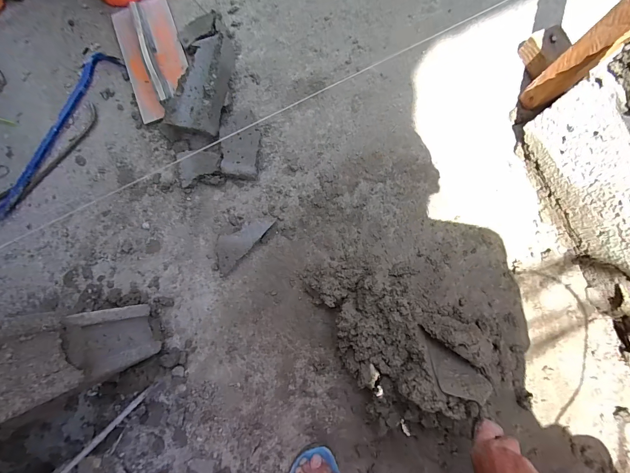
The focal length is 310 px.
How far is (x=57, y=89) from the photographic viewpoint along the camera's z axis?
75.9 cm

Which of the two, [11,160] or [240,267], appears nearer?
[240,267]

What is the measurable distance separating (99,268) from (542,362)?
0.902 m

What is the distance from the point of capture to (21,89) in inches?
30.40

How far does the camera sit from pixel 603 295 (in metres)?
0.569

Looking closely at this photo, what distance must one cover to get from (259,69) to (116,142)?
36.8 cm

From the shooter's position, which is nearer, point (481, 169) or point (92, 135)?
point (481, 169)

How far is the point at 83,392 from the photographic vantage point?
625 mm

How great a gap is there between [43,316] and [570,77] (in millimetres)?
854

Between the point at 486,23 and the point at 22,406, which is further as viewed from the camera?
the point at 486,23

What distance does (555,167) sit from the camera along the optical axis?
556mm

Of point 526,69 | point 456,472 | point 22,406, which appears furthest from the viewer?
point 526,69

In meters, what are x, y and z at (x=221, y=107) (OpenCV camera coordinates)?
(-0.198, -0.274, 0.660)

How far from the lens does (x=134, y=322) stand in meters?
0.585

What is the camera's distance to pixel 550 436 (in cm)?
56.9

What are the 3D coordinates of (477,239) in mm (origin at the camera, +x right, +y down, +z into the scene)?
(321, 5, 621)

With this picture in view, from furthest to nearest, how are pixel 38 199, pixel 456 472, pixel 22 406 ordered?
pixel 38 199, pixel 456 472, pixel 22 406

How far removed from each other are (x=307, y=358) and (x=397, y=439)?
0.213m

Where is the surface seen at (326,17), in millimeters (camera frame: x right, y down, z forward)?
(28, -505, 710)

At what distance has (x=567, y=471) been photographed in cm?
55.9

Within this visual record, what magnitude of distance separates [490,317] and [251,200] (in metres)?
0.525

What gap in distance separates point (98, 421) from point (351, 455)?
501mm

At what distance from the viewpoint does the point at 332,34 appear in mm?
702
